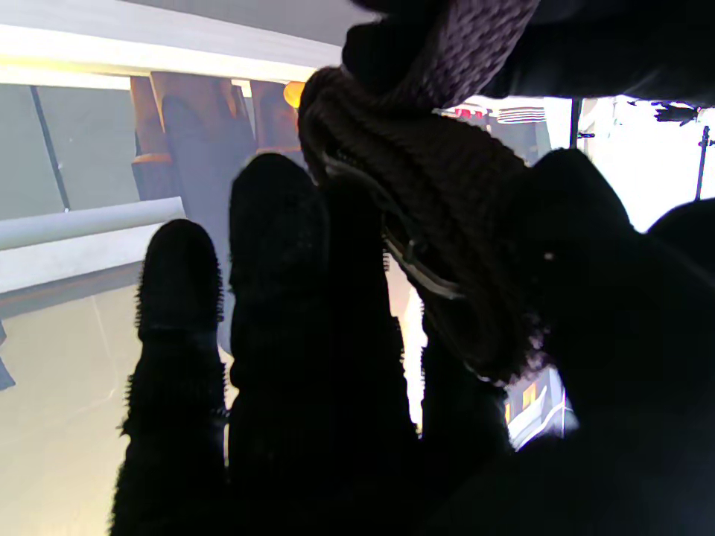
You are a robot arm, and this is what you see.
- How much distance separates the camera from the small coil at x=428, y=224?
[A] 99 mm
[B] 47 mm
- A
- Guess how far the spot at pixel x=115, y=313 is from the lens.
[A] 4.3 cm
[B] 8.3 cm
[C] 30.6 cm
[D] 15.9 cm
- C
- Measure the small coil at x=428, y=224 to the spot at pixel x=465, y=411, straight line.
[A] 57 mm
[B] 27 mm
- A
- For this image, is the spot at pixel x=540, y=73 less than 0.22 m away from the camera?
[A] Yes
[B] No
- A
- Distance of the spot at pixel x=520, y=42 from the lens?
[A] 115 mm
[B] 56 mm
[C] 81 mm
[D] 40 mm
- A
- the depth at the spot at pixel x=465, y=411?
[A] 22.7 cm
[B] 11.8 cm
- B
